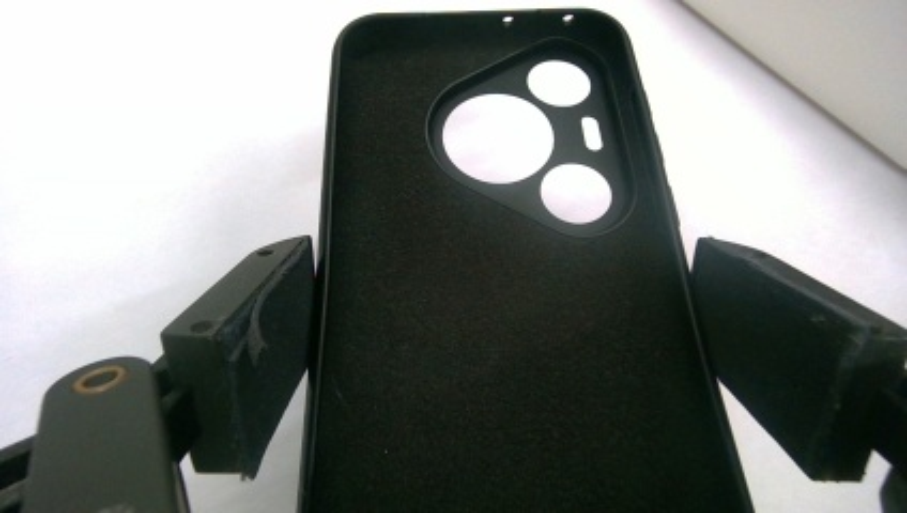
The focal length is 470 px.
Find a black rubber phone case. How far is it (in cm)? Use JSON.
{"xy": [514, 390], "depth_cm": 8.5}
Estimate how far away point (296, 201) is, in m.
0.18
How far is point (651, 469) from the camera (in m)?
0.08
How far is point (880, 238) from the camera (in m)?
0.23
